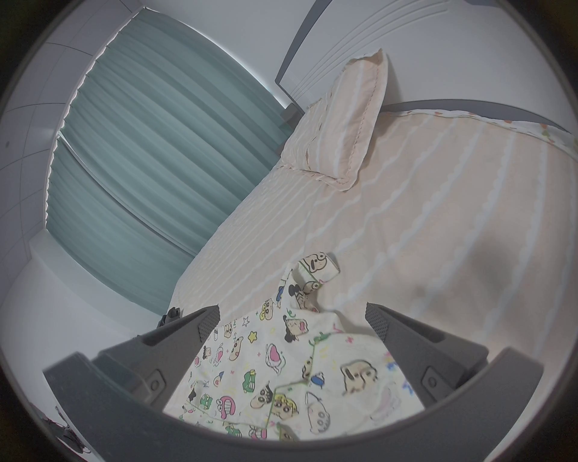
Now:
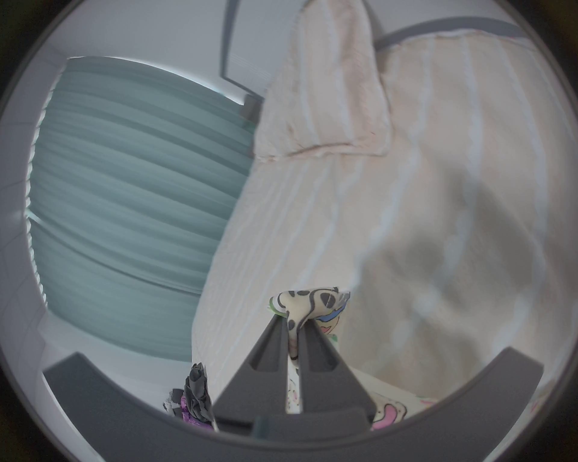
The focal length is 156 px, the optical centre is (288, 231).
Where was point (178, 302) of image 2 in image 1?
[171, 256]
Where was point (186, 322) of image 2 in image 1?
[171, 276]
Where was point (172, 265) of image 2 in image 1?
[178, 222]
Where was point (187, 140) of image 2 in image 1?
[229, 122]
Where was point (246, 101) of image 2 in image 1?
[289, 107]
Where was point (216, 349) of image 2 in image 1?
[199, 294]
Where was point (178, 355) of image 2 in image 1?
[155, 306]
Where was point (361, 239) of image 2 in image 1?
[313, 231]
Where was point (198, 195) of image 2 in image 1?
[222, 171]
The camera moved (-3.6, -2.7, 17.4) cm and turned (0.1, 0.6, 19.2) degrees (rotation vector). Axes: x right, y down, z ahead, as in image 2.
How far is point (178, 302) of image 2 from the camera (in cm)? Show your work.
In image 1: (171, 256)
Lens distortion: too large to triangulate
Depth ≈ 132.3 cm
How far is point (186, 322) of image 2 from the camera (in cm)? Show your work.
In image 1: (171, 276)
Lens distortion: too large to triangulate
Depth ≈ 140.0 cm
